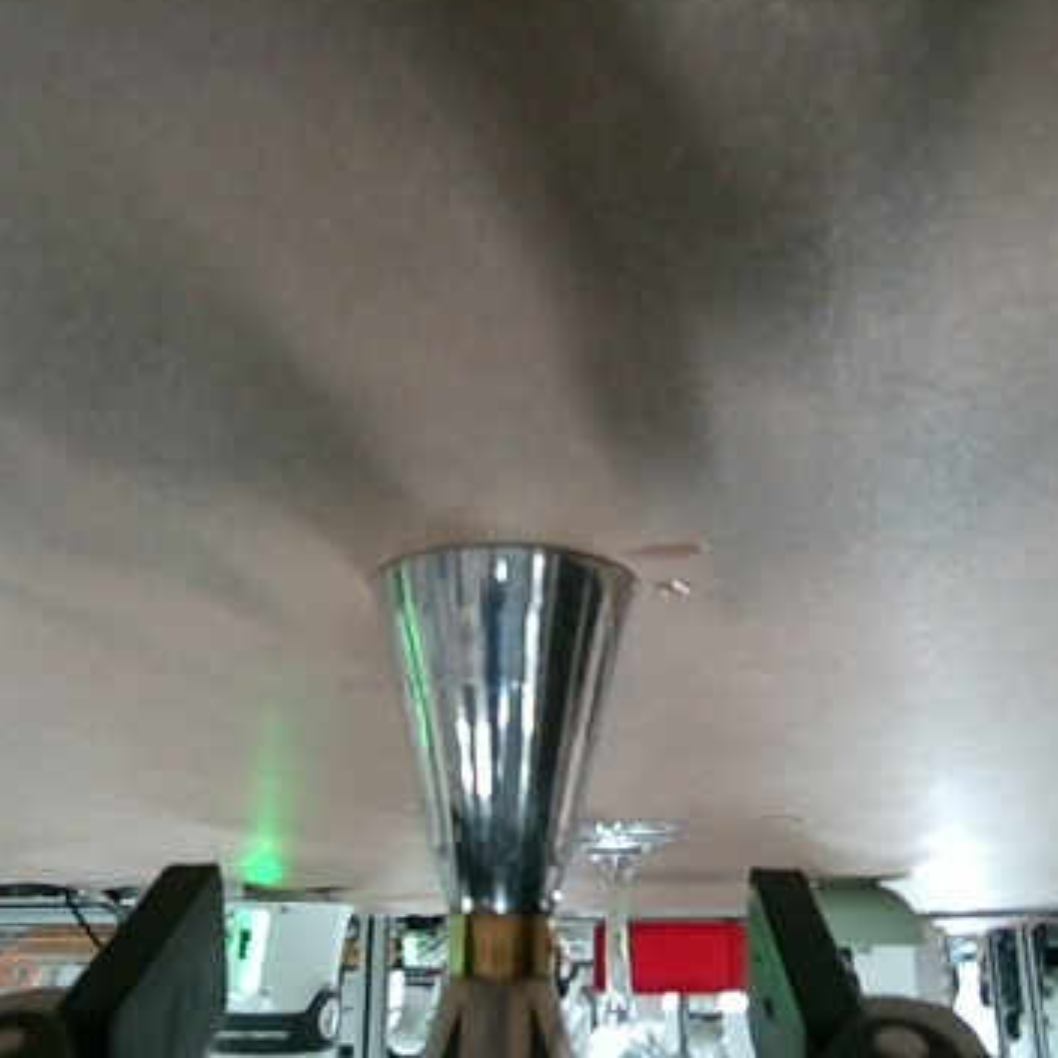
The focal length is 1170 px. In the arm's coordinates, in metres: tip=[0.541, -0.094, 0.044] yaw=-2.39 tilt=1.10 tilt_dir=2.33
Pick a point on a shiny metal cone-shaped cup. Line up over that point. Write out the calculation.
Shiny metal cone-shaped cup: at (502, 627)
Going straight down, the gripper lands at: (482, 958)
Gap right in the picture: about 0.004 m
Gap up in the picture: about 0.017 m
Picture right, in the arm's axes = (cos(yaw), sin(yaw)) = (cos(-2.39), sin(-2.39)) = (-0.731, -0.683)
Picture up, in the arm's axes = (-sin(yaw), cos(yaw)) = (0.683, -0.731)
Move = gap right * picture right + gap up * picture up = 0.004 * (-0.731, -0.683) + 0.017 * (0.683, -0.731) = (0.009, -0.015) m
Target = tip + move = (0.541, -0.094) + (0.009, -0.015) = (0.550, -0.109) m
Distance to move = sqrt(0.009^2 + (-0.015)^2) = 0.017 m
Lined up before moving (within 0.02 m)? 0.017 < 0.02, so yes
